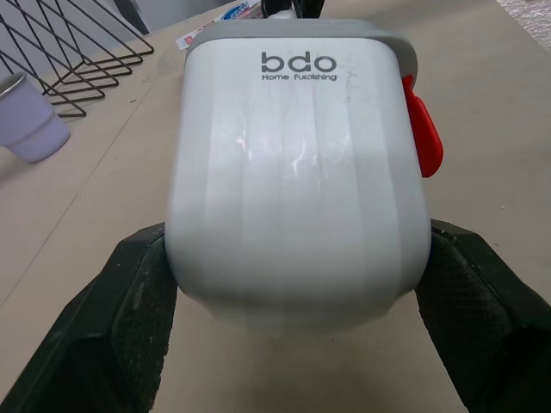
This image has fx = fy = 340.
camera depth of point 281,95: 8.3 cm
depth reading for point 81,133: 37.3 cm
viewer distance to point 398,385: 10.2 cm
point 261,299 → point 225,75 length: 5.6 cm
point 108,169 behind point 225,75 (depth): 20.7 cm
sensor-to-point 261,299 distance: 7.1 cm
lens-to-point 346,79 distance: 8.6 cm
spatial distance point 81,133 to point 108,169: 11.7 cm
